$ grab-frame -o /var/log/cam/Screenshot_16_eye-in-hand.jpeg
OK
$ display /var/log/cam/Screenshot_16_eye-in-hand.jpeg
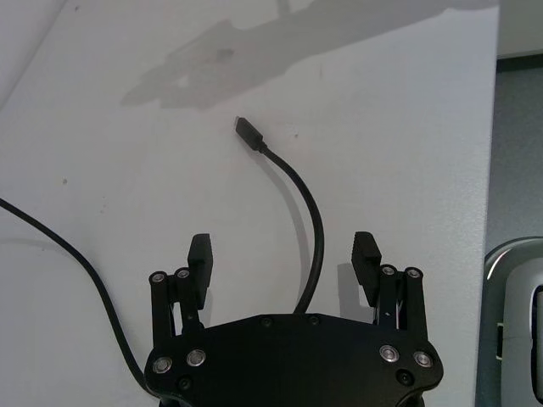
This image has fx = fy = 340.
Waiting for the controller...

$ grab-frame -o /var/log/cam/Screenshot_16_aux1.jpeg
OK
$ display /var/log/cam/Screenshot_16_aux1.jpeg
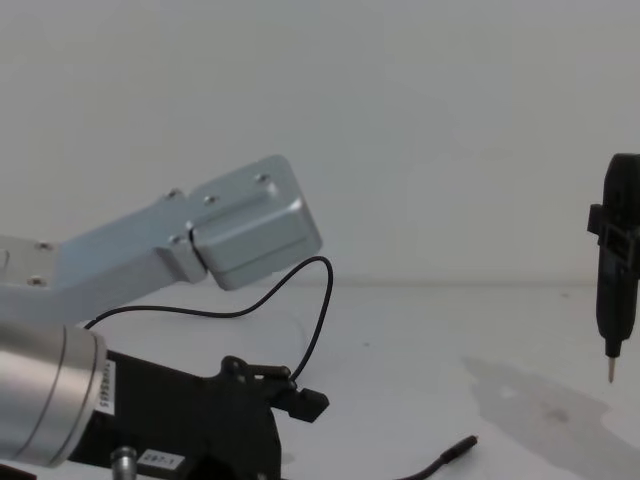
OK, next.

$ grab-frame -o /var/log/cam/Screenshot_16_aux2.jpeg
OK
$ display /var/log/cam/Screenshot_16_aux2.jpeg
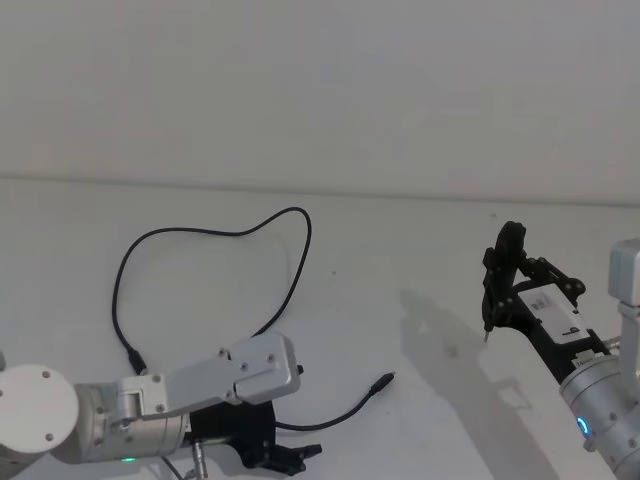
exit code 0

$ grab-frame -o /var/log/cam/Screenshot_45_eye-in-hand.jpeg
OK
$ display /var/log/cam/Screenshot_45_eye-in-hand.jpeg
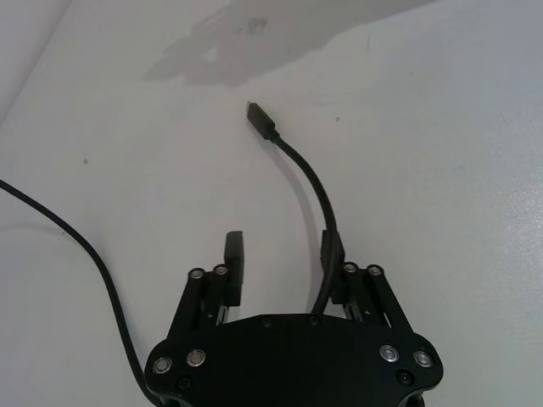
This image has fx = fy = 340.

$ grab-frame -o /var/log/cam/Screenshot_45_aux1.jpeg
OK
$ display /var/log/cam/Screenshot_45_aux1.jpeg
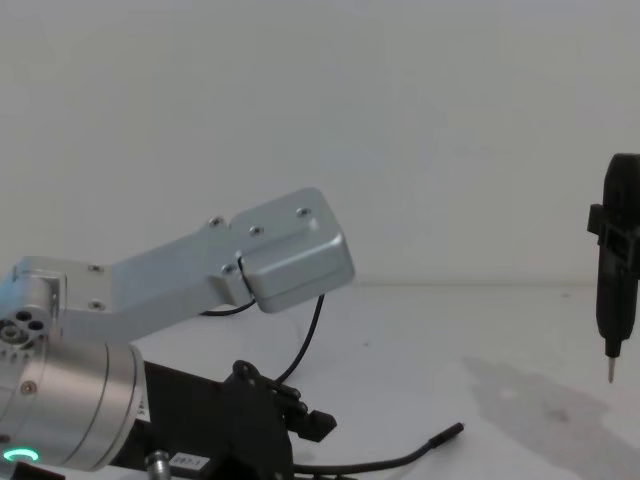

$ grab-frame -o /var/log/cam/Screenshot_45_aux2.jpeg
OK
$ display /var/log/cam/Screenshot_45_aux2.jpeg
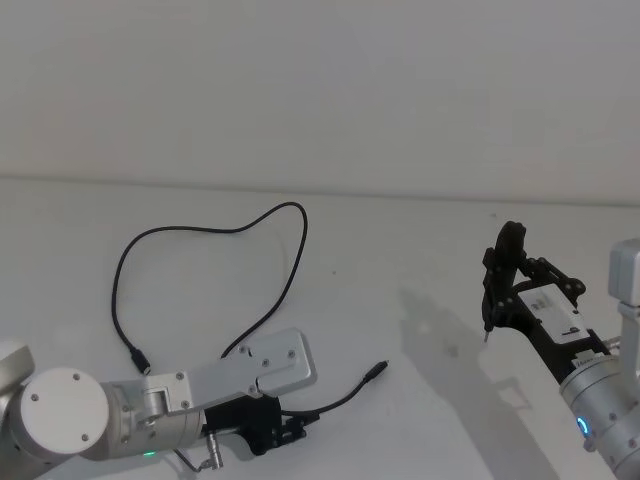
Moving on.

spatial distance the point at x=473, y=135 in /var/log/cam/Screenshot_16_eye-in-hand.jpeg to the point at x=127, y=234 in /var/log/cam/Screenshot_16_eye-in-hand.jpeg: 24.5 centimeters.
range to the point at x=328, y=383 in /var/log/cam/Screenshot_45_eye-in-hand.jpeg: 9.6 centimeters.
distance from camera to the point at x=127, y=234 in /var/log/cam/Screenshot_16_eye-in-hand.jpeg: 23.9 centimeters.
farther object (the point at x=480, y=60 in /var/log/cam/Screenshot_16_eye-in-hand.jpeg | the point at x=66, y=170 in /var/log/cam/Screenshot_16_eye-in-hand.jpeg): The point at x=66, y=170 in /var/log/cam/Screenshot_16_eye-in-hand.jpeg.
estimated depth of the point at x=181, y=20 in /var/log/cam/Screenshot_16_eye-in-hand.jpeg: 36.6 centimeters.
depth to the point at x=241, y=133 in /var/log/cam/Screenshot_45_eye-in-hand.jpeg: 23.5 centimeters.
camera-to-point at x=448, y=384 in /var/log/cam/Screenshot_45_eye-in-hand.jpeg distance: 14.3 centimeters.
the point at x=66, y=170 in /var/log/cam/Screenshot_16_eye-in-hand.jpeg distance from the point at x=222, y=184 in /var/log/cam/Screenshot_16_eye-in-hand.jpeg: 14.9 centimeters.
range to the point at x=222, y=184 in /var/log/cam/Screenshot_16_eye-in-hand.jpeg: 24.3 centimeters.
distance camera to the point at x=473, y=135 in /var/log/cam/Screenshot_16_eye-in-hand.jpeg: 21.6 centimeters.
